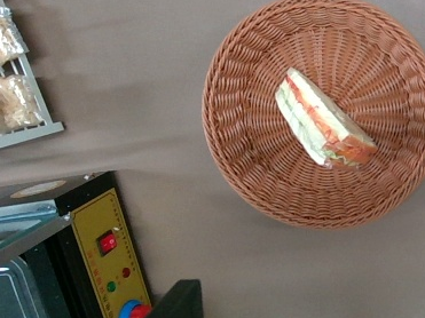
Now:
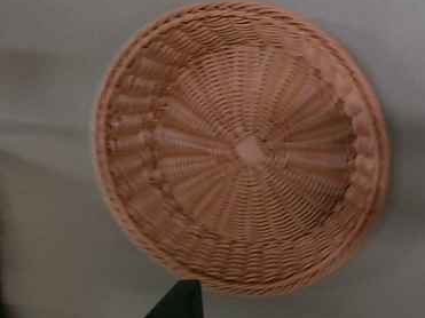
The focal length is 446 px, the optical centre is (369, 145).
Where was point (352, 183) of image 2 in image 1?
[411, 118]
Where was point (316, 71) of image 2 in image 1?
[362, 37]
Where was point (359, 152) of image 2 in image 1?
[410, 92]
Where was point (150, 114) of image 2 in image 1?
[240, 107]
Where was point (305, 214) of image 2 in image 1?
[379, 154]
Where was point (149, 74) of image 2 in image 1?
[235, 73]
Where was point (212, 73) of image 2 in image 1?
[281, 61]
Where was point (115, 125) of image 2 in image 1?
[219, 119]
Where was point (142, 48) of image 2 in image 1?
[229, 52]
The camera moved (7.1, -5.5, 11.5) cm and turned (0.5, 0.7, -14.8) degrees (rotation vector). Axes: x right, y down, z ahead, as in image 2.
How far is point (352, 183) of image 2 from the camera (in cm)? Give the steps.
In image 1: (411, 118)
Lens distortion: small
With the camera's turn undone = (411, 118) rotated by (-0.5, -0.7, 14.8) degrees = (411, 133)
Parallax in x = 411 - 352 = 59 px
Pixels from centre = 411 - 369 = 42 px
Depth = (focal length * move right - pixels from centre * move ahead) / parallax = (446 * 7.1 - 42 * 11.5) / 59 = (3166.6 - 483) / 59 = 2683.6 / 59 = 45.5 cm
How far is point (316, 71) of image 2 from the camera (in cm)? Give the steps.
In image 1: (362, 37)
Lens distortion: small
With the camera's turn undone = (362, 37) rotated by (-0.5, -0.7, 14.8) degrees = (384, 42)
Parallax in x = 384 - 316 = 68 px
Pixels from centre = 384 - 369 = 15 px
Depth = (focal length * move right - pixels from centre * move ahead) / parallax = (446 * 7.1 - 15 * 11.5) / 68 = (3166.6 - 172.5) / 68 = 2994.1 / 68 = 44.0 cm
